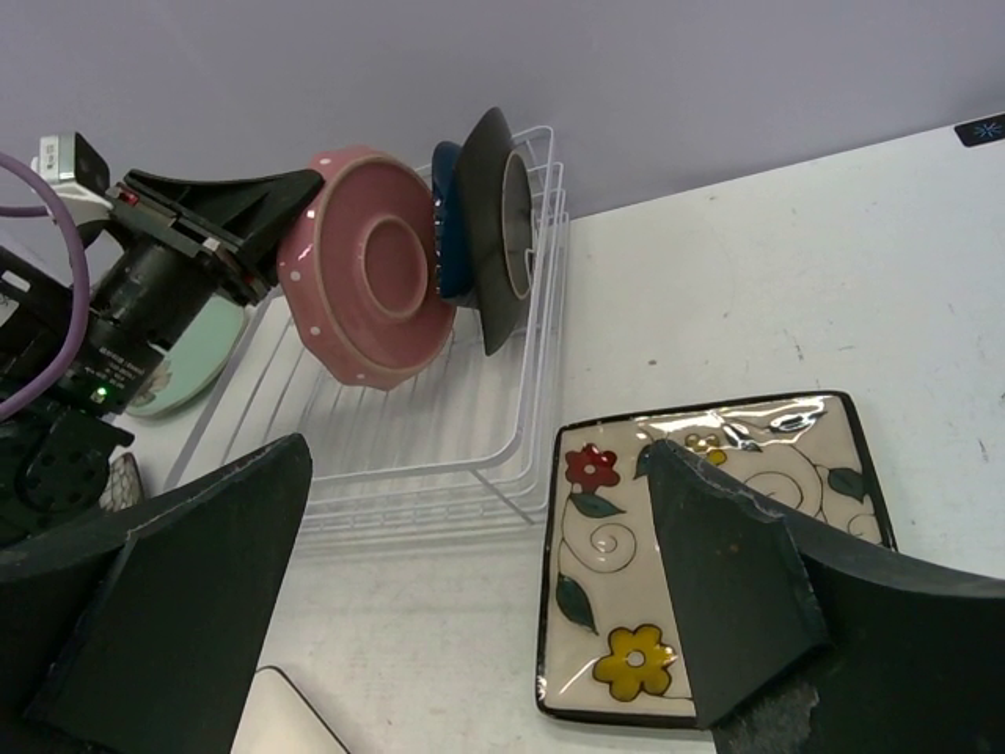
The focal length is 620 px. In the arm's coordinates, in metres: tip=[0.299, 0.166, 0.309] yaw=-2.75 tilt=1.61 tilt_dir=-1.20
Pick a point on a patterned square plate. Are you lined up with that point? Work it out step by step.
Patterned square plate: at (613, 666)
Going straight down, the gripper lands at: (702, 727)
Error right in the picture ≈ -0.044 m
Error up in the picture ≈ 0.034 m
Picture right, in the arm's axes = (cos(yaw), sin(yaw)) = (cos(-2.75), sin(-2.75)) = (-0.924, -0.382)
Picture up, in the arm's axes = (-sin(yaw), cos(yaw)) = (0.382, -0.924)
Move = error right * picture right + error up * picture up = -0.044 * (-0.924, -0.382) + 0.034 * (0.382, -0.924) = (0.054, -0.015) m
New position = tip + move = (0.299, 0.166) + (0.054, -0.015) = (0.353, 0.151) m
Length of the move = sqrt(0.054^2 + (-0.015)^2) = 0.056 m
Lined up (within 0.02 m)? 0.056 >= 0.02, so no
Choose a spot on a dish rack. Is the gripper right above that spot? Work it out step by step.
Dish rack: at (448, 435)
Going straight down, the gripper lands at: (702, 727)
Error right in the picture ≈ -0.174 m
Error up in the picture ≈ 0.250 m
Picture right, in the arm's axes = (cos(yaw), sin(yaw)) = (cos(-2.75), sin(-2.75)) = (-0.924, -0.382)
Picture up, in the arm's axes = (-sin(yaw), cos(yaw)) = (0.382, -0.924)
Move = error right * picture right + error up * picture up = -0.174 * (-0.924, -0.382) + 0.250 * (0.382, -0.924) = (0.256, -0.165) m
New position = tip + move = (0.299, 0.166) + (0.256, -0.165) = (0.555, 0.001) m
Length of the move = sqrt(0.256^2 + (-0.165)^2) = 0.305 m
Lined up (within 0.02 m)? 0.305 >= 0.02, so no
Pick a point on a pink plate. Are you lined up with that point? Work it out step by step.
Pink plate: at (357, 258)
Going straight down, the gripper lands at: (702, 727)
Error right in the picture ≈ -0.155 m
Error up in the picture ≈ 0.279 m
Picture right, in the arm's axes = (cos(yaw), sin(yaw)) = (cos(-2.75), sin(-2.75)) = (-0.924, -0.382)
Picture up, in the arm's axes = (-sin(yaw), cos(yaw)) = (0.382, -0.924)
Move = error right * picture right + error up * picture up = -0.155 * (-0.924, -0.382) + 0.279 * (0.382, -0.924) = (0.250, -0.199) m
New position = tip + move = (0.299, 0.166) + (0.250, -0.199) = (0.549, -0.033) m
Length of the move = sqrt(0.250^2 + (-0.199)^2) = 0.320 m
Lined up (within 0.02 m)? 0.320 >= 0.02, so no
